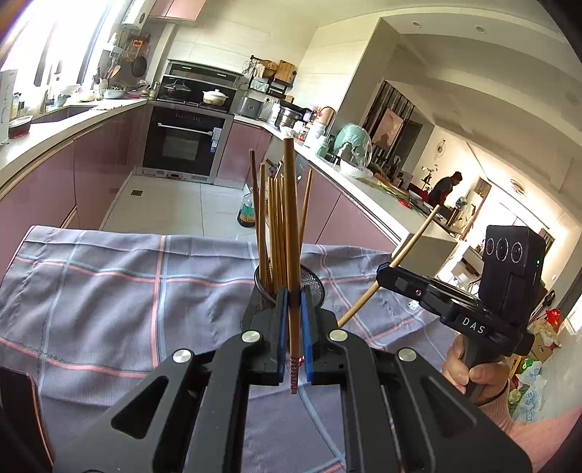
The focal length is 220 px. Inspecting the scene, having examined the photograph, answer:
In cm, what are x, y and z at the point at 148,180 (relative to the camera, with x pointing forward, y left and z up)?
(187.3, 145.9, 55.2)

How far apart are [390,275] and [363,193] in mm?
813

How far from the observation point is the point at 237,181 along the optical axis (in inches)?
94.48

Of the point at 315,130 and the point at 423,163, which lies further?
the point at 423,163

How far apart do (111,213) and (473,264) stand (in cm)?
574.6

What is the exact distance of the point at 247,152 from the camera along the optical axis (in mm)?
2233

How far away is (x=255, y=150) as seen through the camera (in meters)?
2.246

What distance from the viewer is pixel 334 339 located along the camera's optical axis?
0.248ft

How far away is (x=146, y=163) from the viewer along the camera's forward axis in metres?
1.855

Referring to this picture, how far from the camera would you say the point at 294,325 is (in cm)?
11.6

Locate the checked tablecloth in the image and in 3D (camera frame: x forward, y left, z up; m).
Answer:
[109, 291], at (0.224, 0.252, -0.078)

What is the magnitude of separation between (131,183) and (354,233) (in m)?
2.033

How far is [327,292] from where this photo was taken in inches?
16.59

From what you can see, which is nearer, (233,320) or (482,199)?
(233,320)

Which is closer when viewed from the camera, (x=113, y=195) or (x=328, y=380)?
(x=328, y=380)

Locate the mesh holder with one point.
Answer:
(313, 282)

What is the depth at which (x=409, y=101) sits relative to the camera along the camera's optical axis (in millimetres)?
3204

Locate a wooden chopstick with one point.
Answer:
[291,233]

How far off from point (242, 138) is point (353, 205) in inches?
63.44

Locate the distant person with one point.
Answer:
(442, 187)

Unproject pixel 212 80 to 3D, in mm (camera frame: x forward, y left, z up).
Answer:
(1989, 908, 1760)
